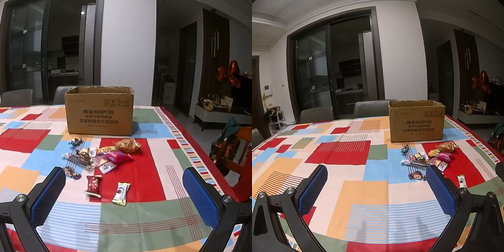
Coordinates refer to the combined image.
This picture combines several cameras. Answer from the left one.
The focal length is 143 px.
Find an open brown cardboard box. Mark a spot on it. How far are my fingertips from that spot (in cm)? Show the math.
Where the fingertips would meet: pixel (125, 164), depth ≈ 12.9 cm
Open brown cardboard box: pixel (100, 114), depth ≈ 46.8 cm
Forward = object depth - fingertip depth = 46.8 - 12.9 = 33.9 cm
Right of the fingertips ≈ -8.0 cm
Down from the fingertips ≈ -7.3 cm
Distance = √(forward² + right² + down²) = √(33.9² + (-8.0)² + (-7.3)²) = 35.6 cm
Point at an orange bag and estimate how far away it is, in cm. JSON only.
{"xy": [128, 145], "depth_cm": 39.1}
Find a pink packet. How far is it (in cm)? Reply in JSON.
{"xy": [117, 156], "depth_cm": 34.8}
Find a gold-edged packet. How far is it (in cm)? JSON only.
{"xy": [121, 192], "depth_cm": 26.4}
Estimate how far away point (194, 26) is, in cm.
218.6
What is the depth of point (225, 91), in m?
2.195
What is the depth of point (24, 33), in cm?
127.2
